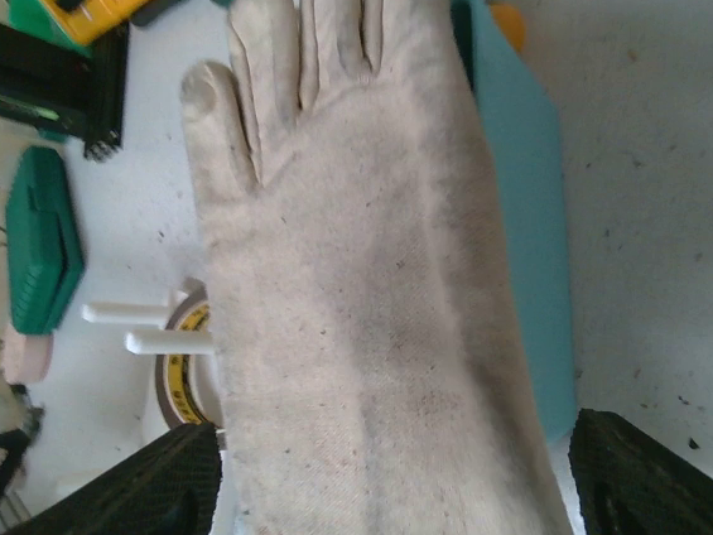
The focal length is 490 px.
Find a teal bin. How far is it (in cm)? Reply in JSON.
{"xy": [518, 115], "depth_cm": 16.2}
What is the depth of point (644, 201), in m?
0.171
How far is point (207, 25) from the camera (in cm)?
40.9
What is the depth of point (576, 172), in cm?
18.8
